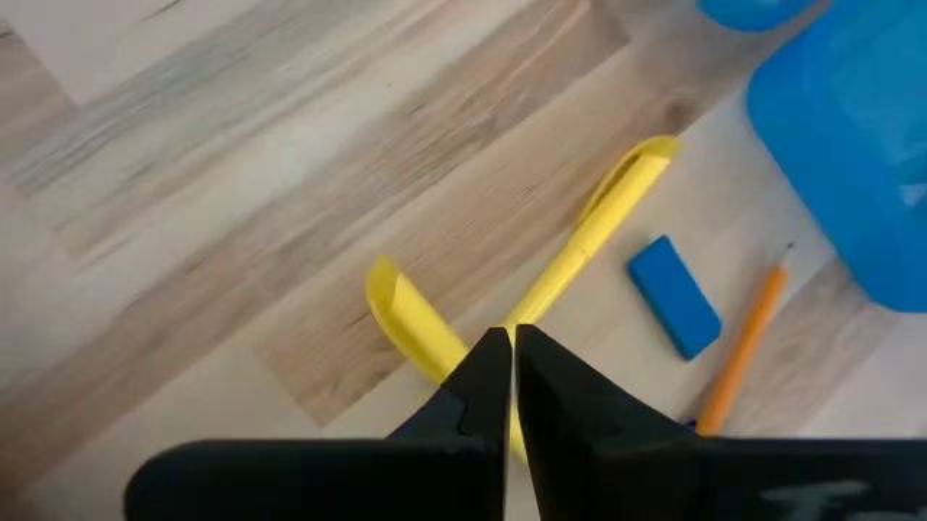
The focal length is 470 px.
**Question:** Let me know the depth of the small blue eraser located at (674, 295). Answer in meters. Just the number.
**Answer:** 0.191

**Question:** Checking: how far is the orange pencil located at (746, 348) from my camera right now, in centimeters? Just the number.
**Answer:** 19.6

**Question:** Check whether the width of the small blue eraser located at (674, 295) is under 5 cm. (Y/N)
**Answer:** Y

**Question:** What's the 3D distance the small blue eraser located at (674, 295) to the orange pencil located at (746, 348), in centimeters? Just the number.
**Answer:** 4.0

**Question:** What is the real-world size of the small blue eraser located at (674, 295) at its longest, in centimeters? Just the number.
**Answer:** 4.8

